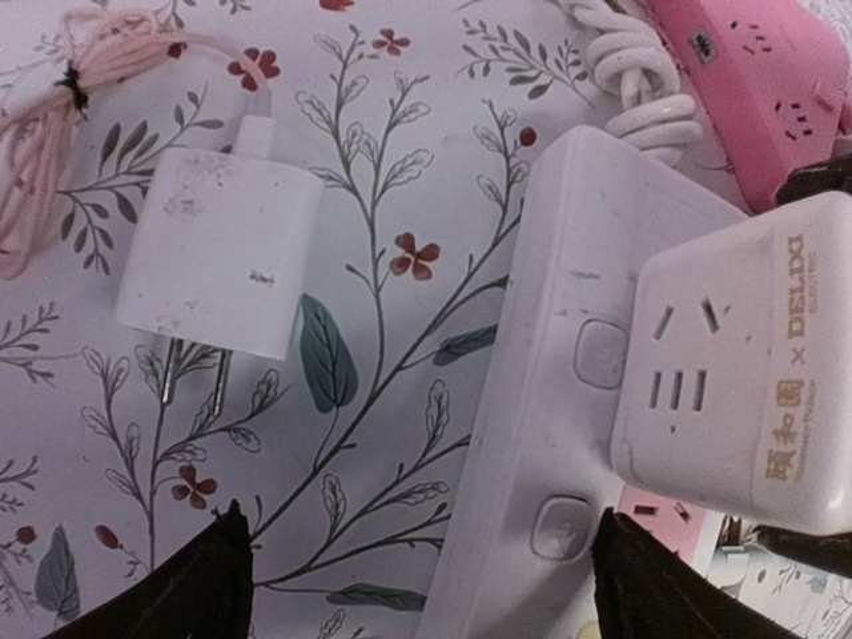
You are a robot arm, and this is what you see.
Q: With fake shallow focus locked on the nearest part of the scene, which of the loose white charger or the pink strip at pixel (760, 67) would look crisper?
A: the loose white charger
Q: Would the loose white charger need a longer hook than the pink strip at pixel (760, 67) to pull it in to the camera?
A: no
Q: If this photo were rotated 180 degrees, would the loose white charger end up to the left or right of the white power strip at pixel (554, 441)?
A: right
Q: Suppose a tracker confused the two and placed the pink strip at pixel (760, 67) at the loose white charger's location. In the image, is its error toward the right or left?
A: left
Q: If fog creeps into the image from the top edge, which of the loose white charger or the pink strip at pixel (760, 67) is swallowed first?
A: the pink strip
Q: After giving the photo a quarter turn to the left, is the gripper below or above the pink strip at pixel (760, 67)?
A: below
